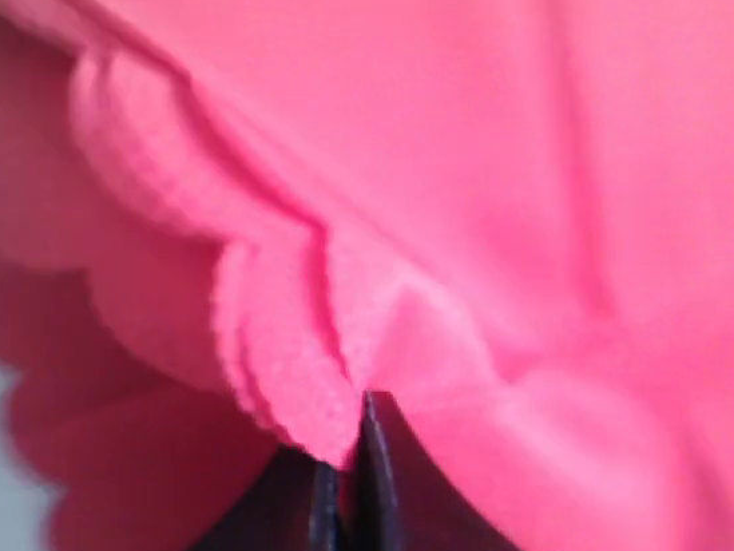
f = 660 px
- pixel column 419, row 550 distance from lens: 7 cm
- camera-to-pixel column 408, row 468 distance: 9 cm
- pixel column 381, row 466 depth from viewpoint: 9 cm
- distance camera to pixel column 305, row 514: 8 cm
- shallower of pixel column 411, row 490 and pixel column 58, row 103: pixel column 411, row 490
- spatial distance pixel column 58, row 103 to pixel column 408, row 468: 12 cm
